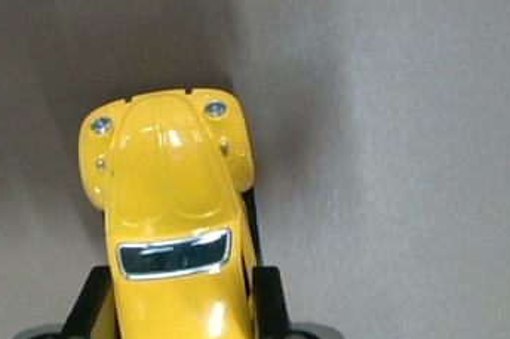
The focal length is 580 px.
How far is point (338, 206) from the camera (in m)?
0.171
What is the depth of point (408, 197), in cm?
17.0
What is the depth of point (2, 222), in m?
0.171
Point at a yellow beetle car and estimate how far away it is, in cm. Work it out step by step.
Pixel: (166, 165)
Endpoints: (113, 272), (253, 246)
Size in pixels = √((253 - 113)² + (272 - 246)²) = 142 px
Real size ≈ 3.6 cm
Depth = focal length · real size / size in pixels = 580 · 3.6 / 142 = 14.7 cm
